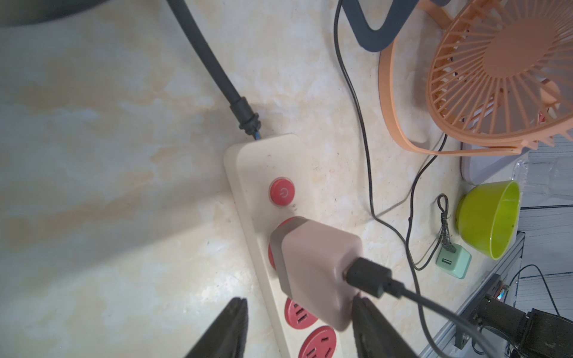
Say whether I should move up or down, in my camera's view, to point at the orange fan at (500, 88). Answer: Up
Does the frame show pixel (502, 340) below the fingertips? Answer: Yes
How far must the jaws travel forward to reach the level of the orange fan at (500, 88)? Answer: ~4.2 in
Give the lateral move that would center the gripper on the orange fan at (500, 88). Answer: Right: 6.3 in
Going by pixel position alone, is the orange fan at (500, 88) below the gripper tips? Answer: No
